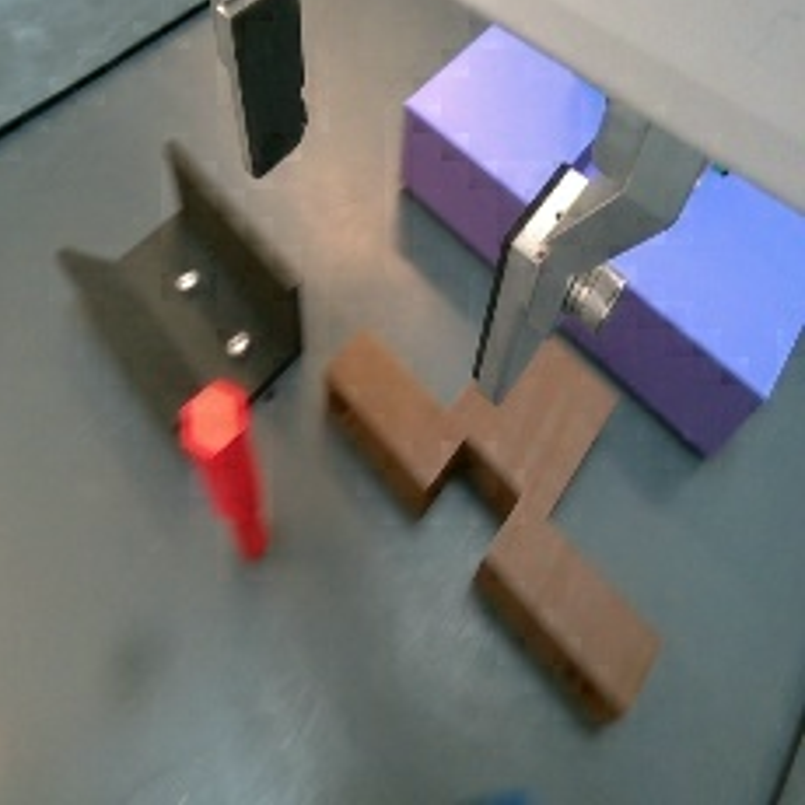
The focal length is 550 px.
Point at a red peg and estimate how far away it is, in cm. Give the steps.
Pixel: (215, 425)
Edge pixels: (200, 476), (255, 467)
Span in the image = sqrt((255 - 200)^2 + (476 - 467)^2) = 56 px
Real span ≈ 2.2 cm
Distance = focal length * real span / span in the image = 550 * 2.2 / 56 = 21.6 cm
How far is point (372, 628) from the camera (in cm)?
26.4
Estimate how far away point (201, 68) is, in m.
0.445
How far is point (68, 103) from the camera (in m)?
0.426
